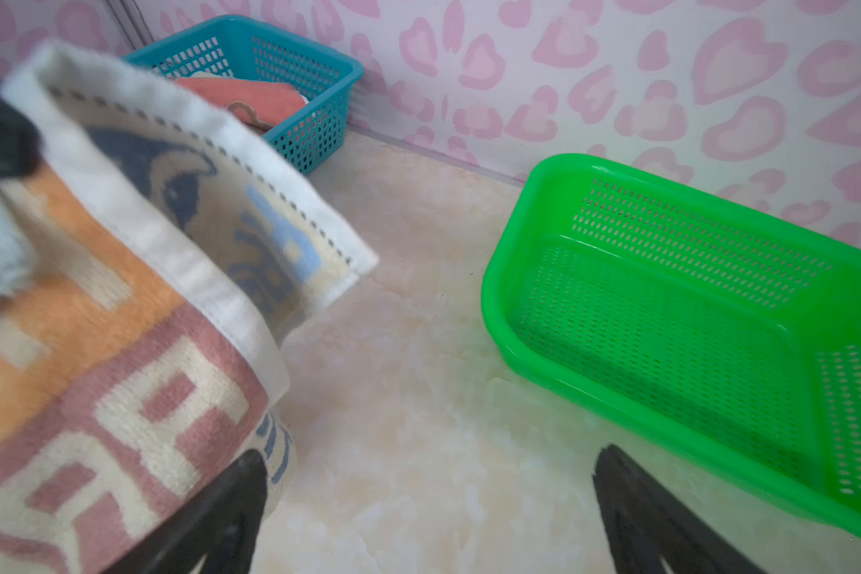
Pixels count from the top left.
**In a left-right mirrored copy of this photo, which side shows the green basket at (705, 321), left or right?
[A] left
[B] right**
[A] left

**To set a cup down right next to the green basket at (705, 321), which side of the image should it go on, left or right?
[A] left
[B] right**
[B] right

